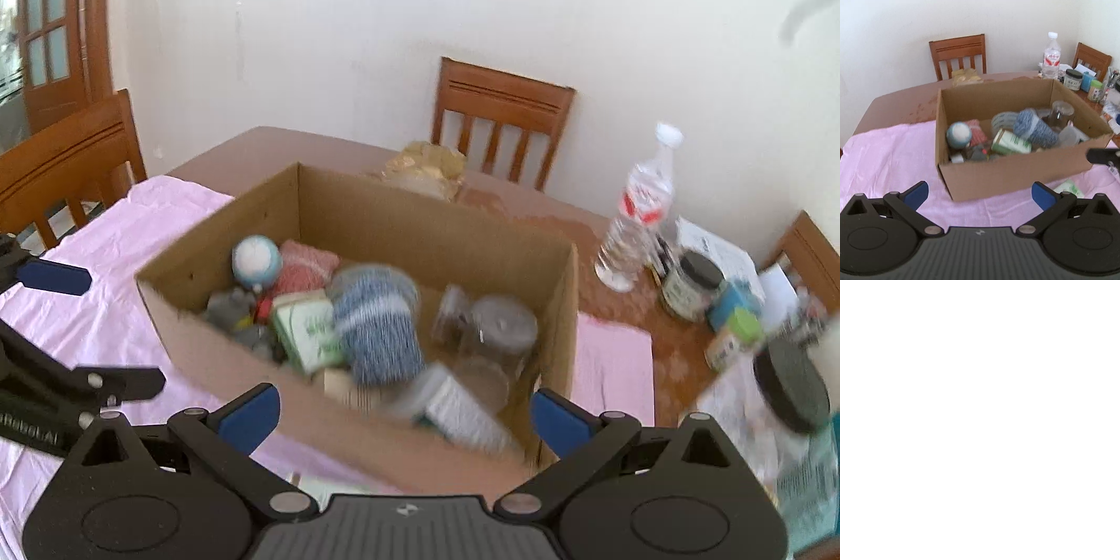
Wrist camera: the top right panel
**In the actual world, the spot at pixel (1081, 209) is how far from the spot at pixel (923, 172)? Use a full sentence.**
Between the spot at pixel (1081, 209) and the spot at pixel (923, 172), the distance is 28 centimetres.

**The blue-and-white yarn roll at (1033, 127) is how far from the camera? Use a full sentence.**
The camera sees the blue-and-white yarn roll at (1033, 127) at a depth of 25 centimetres.

**Estimate how far from the lens the spot at pixel (1081, 209) is. Use a full sentence.**
The spot at pixel (1081, 209) lies at roughly 8 centimetres from the camera.

**Tell me how far it is between the spot at pixel (1063, 214) and the round blue-and-white toy at (958, 136). Use a full sentence.**
Between the spot at pixel (1063, 214) and the round blue-and-white toy at (958, 136), the distance is 22 centimetres.

**I'm trying to tell which is farther from the camera, the pink cloth at (880, 155) or the cardboard box at (1010, 172). Use a full sentence.**
Depth comparison of the pink cloth at (880, 155) and the cardboard box at (1010, 172): the farther is the pink cloth.

**depth from camera for the gold packet at (965, 76)
Use a full sentence.**
From where the picture was taken, the gold packet at (965, 76) is about 49 centimetres away.

**I want to know how far the blue-and-white yarn roll at (1033, 127) is from the desk at (900, 101). Use a full sentence.**
The direct distance between the blue-and-white yarn roll at (1033, 127) and the desk at (900, 101) works out to 49 centimetres.

**What is the distance between the camera and the spot at pixel (883, 179)? Use a full sentence.**
The camera's distance to the spot at pixel (883, 179) comes out to 28 centimetres.

